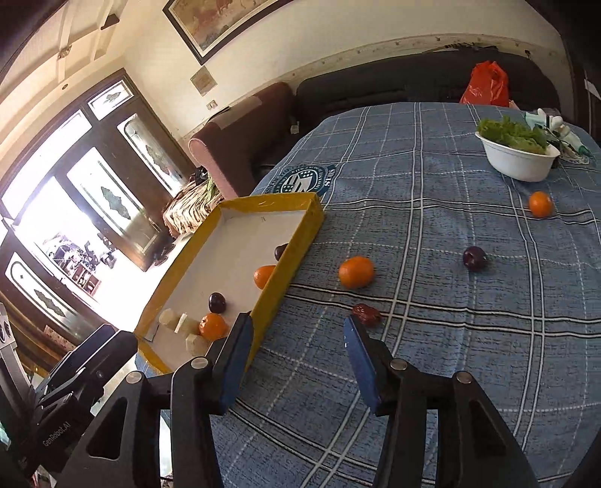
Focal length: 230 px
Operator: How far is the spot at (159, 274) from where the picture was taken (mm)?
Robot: 2324 mm
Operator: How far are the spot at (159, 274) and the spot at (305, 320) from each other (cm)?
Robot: 261.9 cm
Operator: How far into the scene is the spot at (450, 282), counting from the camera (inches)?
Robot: 7.6 in
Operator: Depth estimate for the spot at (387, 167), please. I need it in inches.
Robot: 13.9 in
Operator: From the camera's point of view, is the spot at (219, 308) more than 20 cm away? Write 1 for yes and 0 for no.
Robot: 1
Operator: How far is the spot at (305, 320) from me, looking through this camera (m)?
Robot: 0.246 m
